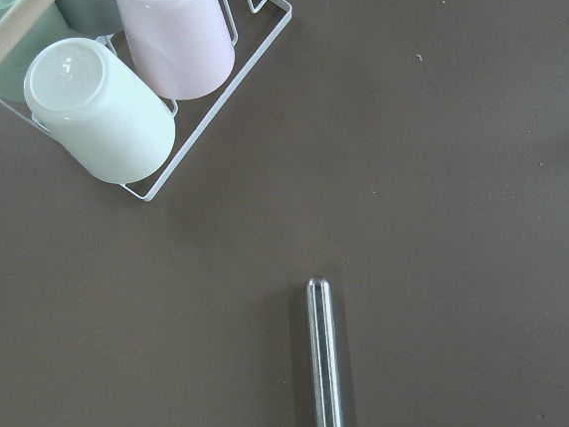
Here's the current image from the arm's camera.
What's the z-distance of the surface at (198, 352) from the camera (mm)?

395 millimeters

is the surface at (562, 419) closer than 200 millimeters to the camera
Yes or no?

no

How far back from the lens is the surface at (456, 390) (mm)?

391 millimeters

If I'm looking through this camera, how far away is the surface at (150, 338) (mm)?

397 millimeters

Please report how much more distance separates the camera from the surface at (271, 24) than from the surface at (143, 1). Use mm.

169 millimeters

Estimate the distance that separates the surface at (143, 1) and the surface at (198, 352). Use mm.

273 millimeters

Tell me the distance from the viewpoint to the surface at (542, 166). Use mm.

420 millimeters

